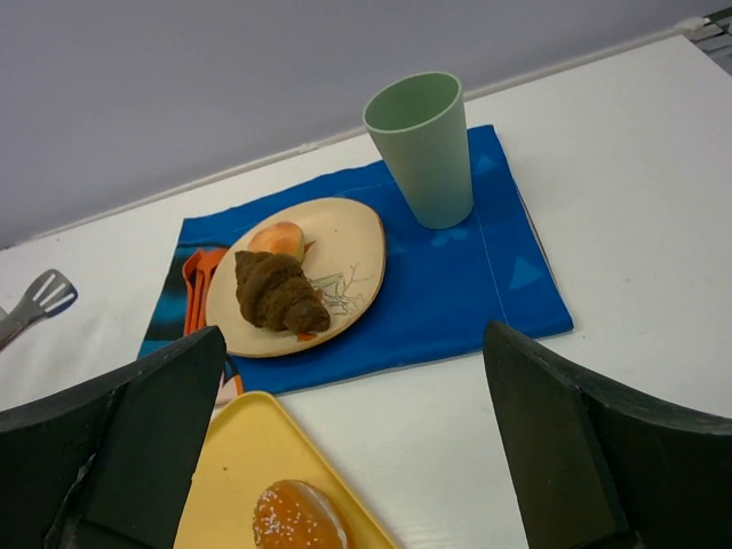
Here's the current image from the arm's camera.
[request] If you number the objects in this photo along a horizontal line so that the green cup seen at [428, 96] gets a smaller number than the round golden bun seen at [295, 517], do you start counting from the right or left?
[reply] Right.
[request] Which of the round golden bun seen at [295, 517] or the green cup seen at [428, 96] could a straight wire from the camera reach using the shorter length?
[reply] The round golden bun.
